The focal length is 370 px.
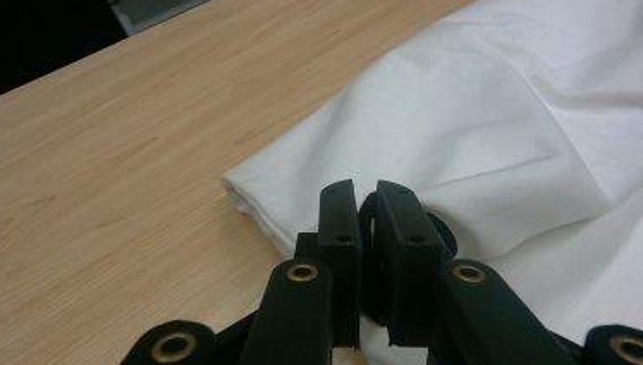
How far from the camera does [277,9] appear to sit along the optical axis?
1.237 feet

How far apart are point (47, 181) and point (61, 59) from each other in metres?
1.858

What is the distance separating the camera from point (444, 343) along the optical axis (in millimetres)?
69

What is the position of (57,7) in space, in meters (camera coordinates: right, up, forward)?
(-1.106, 0.733, 1.556)

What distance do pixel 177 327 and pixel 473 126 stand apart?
16.0cm

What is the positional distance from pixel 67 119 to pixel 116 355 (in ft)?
0.726

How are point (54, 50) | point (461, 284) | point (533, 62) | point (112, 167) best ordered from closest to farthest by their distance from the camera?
point (461, 284) → point (533, 62) → point (112, 167) → point (54, 50)

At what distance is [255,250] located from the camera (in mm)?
183

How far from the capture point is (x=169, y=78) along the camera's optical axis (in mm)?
318

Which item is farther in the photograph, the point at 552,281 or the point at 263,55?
the point at 263,55

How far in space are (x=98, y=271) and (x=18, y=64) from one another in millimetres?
1956

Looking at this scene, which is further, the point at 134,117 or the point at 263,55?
the point at 263,55

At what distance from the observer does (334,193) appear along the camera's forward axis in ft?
0.349

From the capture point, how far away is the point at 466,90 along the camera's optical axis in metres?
0.192

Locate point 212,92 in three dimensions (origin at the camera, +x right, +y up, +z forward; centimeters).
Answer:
(-8.5, 7.0, 29.0)

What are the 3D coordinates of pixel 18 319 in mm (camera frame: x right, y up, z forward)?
(-146, -66, 179)

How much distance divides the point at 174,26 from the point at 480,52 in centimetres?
32.1

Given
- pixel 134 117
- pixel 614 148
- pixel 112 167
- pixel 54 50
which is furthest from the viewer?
pixel 54 50

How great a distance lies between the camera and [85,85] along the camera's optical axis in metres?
0.337

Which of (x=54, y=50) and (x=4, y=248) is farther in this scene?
(x=54, y=50)

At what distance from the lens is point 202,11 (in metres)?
0.410

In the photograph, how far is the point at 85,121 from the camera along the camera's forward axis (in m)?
0.294

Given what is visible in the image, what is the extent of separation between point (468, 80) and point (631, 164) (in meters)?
0.082
